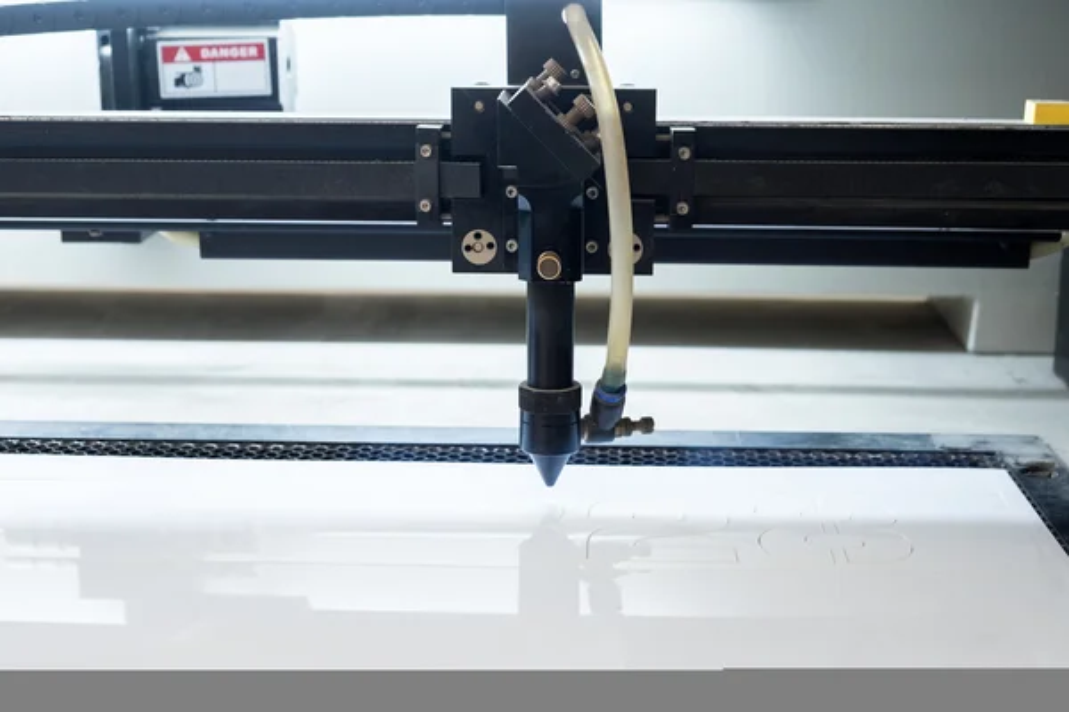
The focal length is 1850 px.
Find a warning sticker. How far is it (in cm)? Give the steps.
Pixel: (214, 68)
Endpoints: (161, 70), (269, 68)
Size in the image = sqrt((269 - 161)^2 + (70 - 68)^2) = 108 px
Actual size: about 7.4 cm
Depth = focal length * actual size / size in the image = 1850 * 7.4 / 108 = 126.8 cm
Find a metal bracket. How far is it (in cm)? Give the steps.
Pixel: (683, 178)
Endpoints: (681, 228), (686, 127)
Size in the image = sqrt((686 - 681)^2 + (228 - 127)^2) = 101 px
Actual size: about 4.6 cm
Depth = focal length * actual size / size in the image = 1850 * 4.6 / 101 = 84.3 cm
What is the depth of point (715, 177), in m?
0.84
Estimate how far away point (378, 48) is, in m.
1.27
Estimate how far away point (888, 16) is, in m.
1.24
